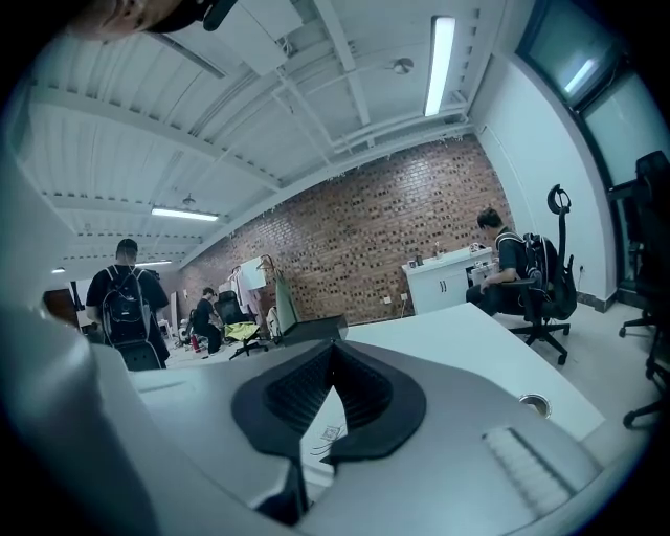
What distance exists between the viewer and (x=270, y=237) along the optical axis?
2735mm

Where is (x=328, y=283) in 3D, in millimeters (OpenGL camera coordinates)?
(-123, -306, -2420)

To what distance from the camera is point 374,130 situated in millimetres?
1678

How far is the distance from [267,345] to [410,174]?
3.464 metres

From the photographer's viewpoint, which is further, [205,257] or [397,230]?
[205,257]

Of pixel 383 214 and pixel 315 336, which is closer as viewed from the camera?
pixel 315 336

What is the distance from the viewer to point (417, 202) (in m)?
1.928

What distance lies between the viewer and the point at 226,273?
10.582ft

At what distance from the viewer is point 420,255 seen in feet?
6.339

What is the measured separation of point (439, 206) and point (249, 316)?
3.332 m

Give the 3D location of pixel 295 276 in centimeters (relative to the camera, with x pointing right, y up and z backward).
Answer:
(-68.0, -22.8, -260.4)

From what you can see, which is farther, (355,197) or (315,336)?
(355,197)

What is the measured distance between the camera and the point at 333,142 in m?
1.732

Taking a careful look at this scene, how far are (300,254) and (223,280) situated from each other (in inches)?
90.03

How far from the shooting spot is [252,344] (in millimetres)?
2366

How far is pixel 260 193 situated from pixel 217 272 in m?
2.254

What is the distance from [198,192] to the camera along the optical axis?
78.97 inches
